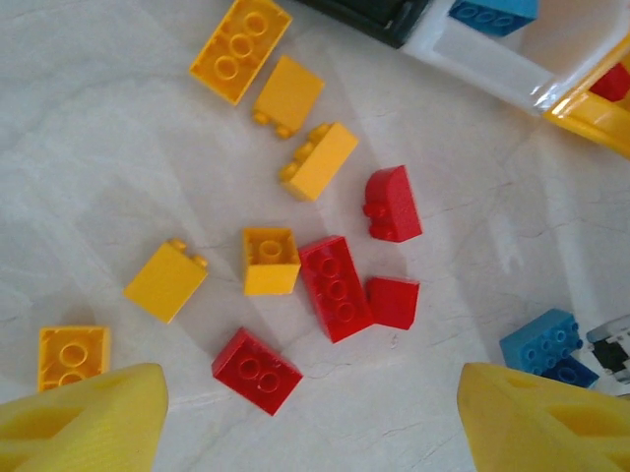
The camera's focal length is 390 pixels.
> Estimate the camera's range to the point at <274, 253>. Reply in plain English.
It's roughly 24.2 cm from the lens.
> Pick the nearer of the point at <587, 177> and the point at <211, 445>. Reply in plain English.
The point at <211, 445> sits closer.
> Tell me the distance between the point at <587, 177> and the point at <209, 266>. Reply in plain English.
Roughly 33.1 cm.
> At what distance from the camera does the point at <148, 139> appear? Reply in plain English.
Approximately 23.0 cm.
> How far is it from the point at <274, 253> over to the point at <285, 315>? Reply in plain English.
Approximately 4.8 cm.
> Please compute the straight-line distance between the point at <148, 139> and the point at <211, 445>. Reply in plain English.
Roughly 20.1 cm in a straight line.
